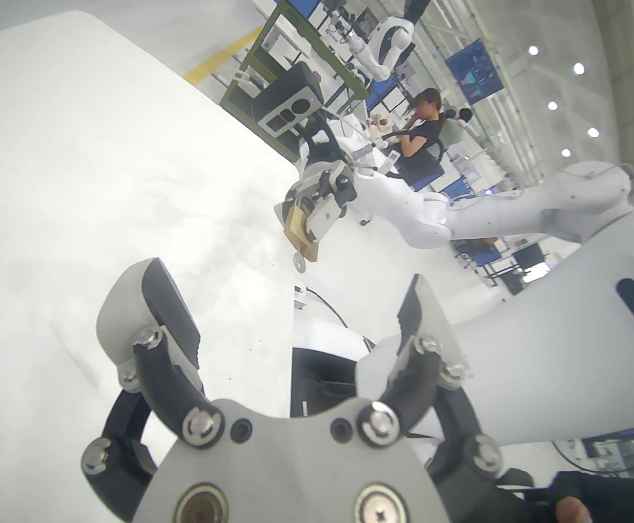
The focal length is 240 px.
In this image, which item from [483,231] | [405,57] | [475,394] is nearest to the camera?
[475,394]

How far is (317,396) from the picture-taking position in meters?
0.780

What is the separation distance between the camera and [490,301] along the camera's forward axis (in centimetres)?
446.5

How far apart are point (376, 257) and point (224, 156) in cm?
212.8

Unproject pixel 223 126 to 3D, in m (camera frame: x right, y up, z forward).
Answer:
(-0.178, 0.320, 0.542)

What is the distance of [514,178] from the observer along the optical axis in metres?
4.169

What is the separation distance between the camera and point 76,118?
0.310 m

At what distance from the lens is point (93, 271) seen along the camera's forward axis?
251 mm

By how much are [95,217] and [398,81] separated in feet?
16.964

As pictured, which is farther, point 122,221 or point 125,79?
point 125,79

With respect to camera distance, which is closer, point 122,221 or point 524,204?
point 122,221

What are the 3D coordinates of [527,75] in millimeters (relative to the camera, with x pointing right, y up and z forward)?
(3743, 3095, 3457)

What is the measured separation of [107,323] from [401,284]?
271.9 centimetres

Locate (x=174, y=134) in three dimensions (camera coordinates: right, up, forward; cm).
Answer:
(-23.2, 24.0, 42.8)

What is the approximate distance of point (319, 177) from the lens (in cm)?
24.8

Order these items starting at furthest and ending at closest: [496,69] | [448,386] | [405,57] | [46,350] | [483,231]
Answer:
[496,69]
[405,57]
[483,231]
[46,350]
[448,386]

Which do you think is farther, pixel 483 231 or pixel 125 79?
pixel 483 231

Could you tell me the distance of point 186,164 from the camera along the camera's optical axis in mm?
415

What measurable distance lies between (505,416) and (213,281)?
47.5 cm

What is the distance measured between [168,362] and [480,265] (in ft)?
19.037

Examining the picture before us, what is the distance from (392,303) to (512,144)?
437.5 cm

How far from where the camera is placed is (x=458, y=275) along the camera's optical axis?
4.316m

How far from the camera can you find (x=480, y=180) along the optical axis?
4281 mm
